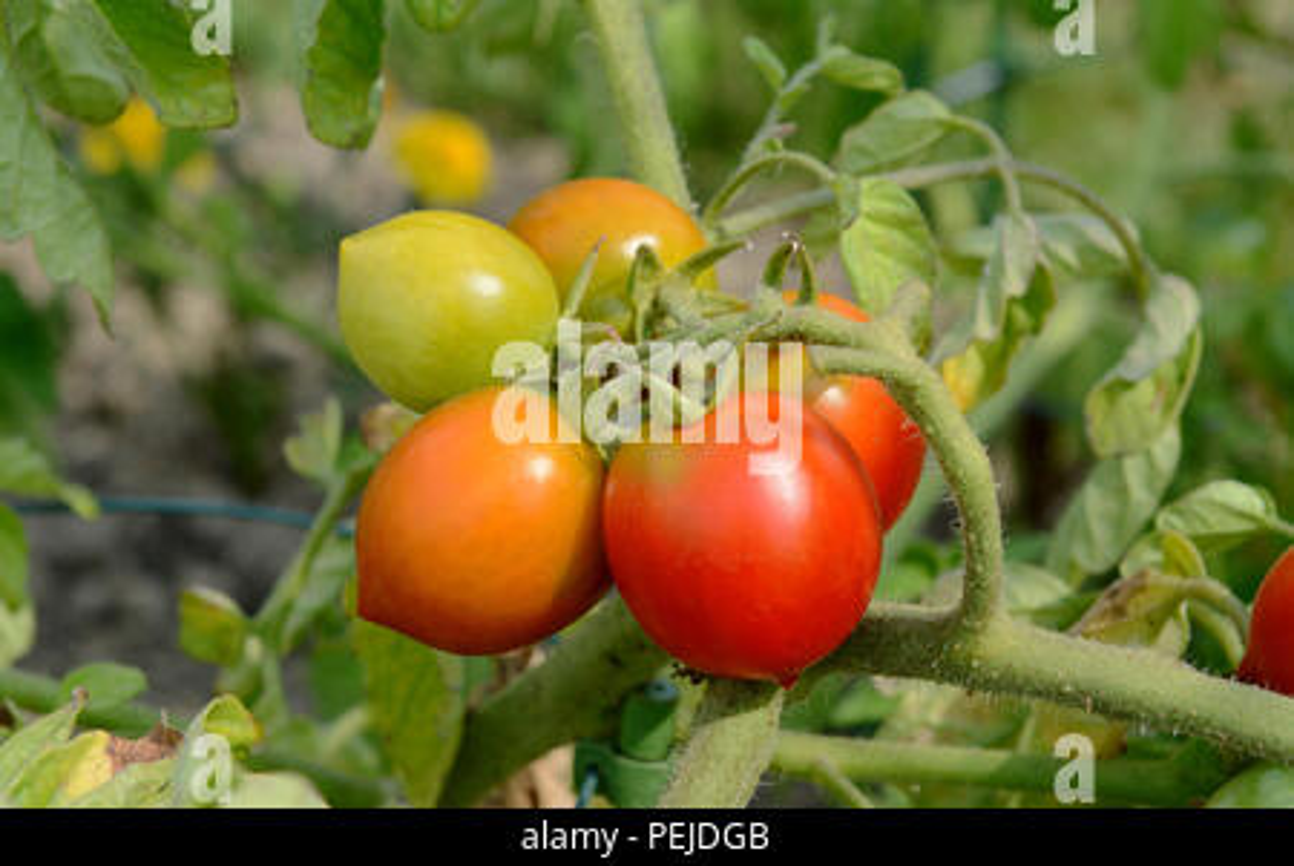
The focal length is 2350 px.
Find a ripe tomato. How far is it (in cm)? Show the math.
Pixel: (746, 542)
Opposite edges: (608, 476), (869, 599)
Apparent size = √((869 - 608)² + (599 - 476)²) = 289 px
True size ≈ 4.9 cm
Depth = focal length · true size / apparent size = 2350 · 4.9 / 289 = 39.8 cm
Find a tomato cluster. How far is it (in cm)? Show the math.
Pixel: (553, 499)
Opposite edges: (340, 315), (869, 596)
Apparent size = √((869 - 340)² + (596 - 315)²) = 599 px
True size ≈ 10.3 cm
Depth = focal length · true size / apparent size = 2350 · 10.3 / 599 = 40.4 cm
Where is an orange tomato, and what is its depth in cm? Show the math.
Pixel: (481, 530)
Opposite edges: (378, 622), (576, 441)
Apparent size = √((576 - 378)² + (622 - 441)²) = 268 px
True size ≈ 4.6 cm
Depth = focal length · true size / apparent size = 2350 · 4.6 / 268 = 40.3 cm
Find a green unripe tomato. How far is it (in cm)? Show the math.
Pixel: (438, 303)
Opposite edges: (340, 320), (553, 283)
Apparent size = √((553 - 340)² + (320 - 283)²) = 216 px
True size ≈ 3.9 cm
Depth = focal length · true size / apparent size = 2350 · 3.9 / 216 = 42.4 cm
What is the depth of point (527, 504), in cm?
40.4
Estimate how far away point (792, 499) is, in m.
0.397
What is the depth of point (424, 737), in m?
0.529
